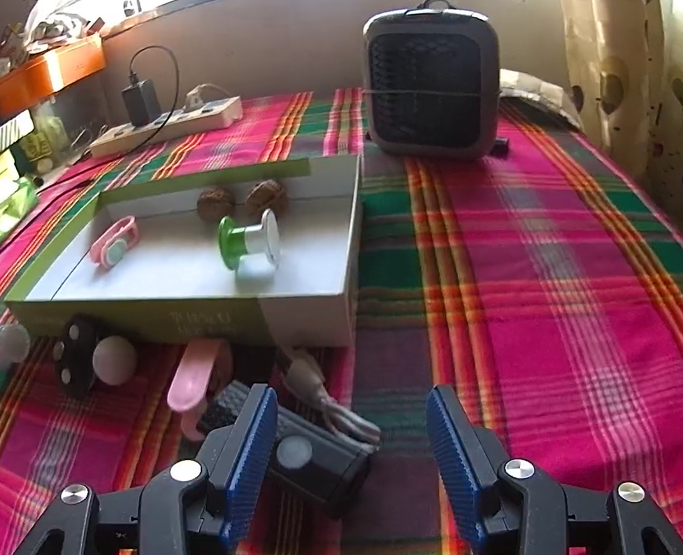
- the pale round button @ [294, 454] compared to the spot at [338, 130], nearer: the pale round button @ [294, 454]
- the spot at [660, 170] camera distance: 0.54 metres
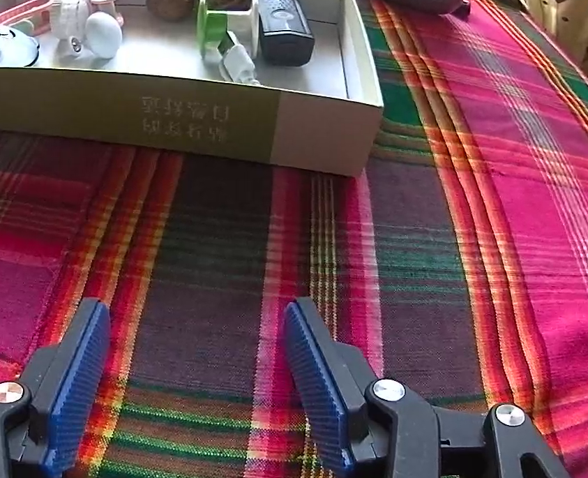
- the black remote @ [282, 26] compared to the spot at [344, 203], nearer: the spot at [344, 203]
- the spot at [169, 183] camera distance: 0.15 metres
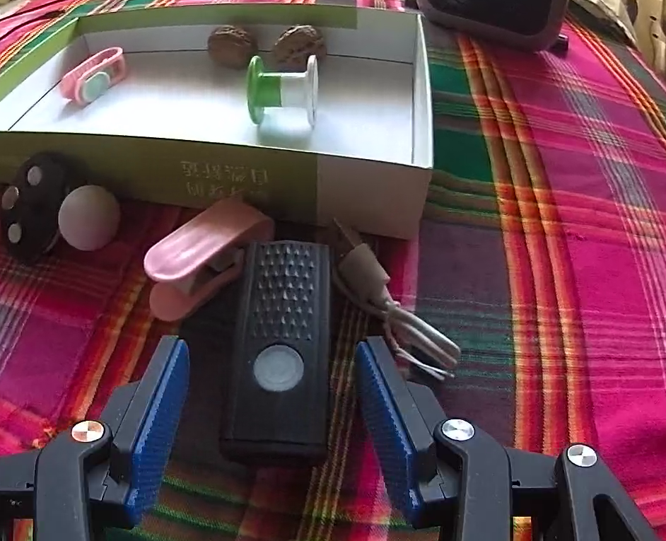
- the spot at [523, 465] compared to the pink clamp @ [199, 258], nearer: the spot at [523, 465]
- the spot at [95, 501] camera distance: 0.06 metres
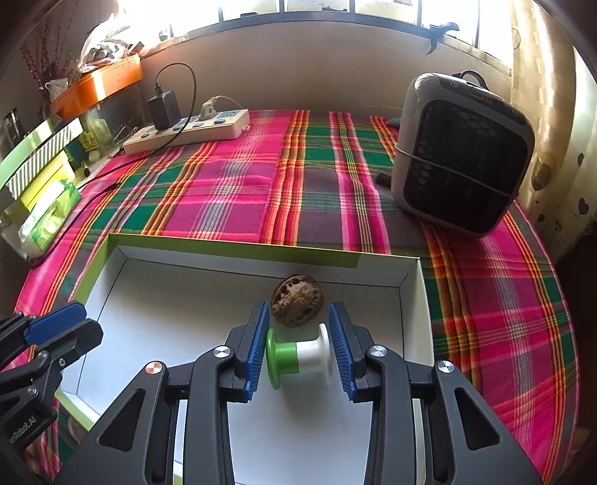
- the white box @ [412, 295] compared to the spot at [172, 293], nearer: the white box @ [412, 295]
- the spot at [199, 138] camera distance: 0.31 metres
